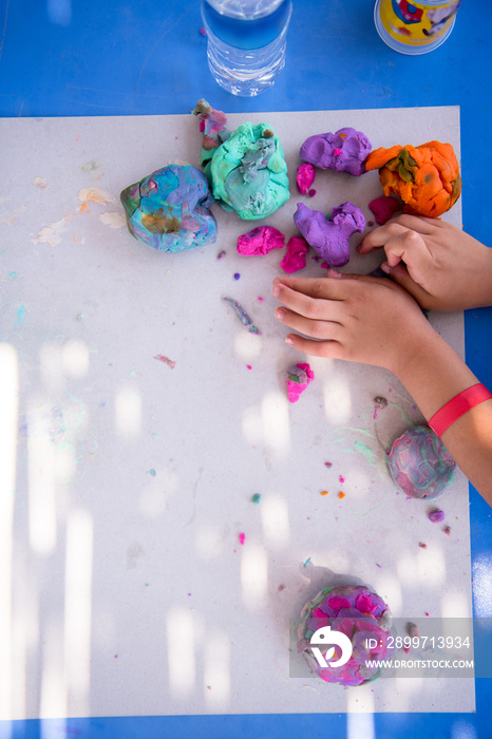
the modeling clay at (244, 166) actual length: 11 cm
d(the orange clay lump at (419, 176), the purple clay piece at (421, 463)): 24 cm
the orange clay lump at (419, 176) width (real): 8 cm
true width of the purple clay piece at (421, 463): 6 cm
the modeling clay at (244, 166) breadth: 7 cm
